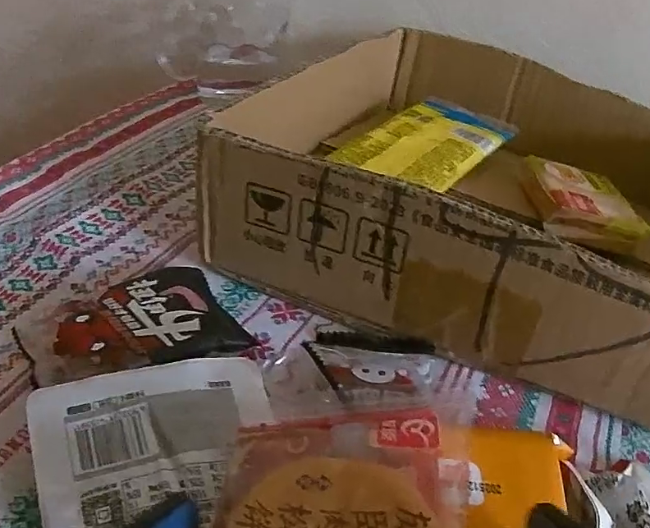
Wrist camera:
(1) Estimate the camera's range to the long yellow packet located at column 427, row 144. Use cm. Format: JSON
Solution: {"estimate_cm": 35.4}
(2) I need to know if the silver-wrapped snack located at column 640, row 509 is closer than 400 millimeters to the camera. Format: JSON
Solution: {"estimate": true}
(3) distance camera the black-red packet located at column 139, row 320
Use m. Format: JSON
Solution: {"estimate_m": 0.223}
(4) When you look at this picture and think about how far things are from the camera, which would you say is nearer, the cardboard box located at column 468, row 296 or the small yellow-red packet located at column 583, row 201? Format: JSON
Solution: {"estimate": "cardboard box"}
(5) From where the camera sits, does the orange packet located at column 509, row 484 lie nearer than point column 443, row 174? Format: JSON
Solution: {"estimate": true}
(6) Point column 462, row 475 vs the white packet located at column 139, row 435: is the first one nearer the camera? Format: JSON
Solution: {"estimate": true}
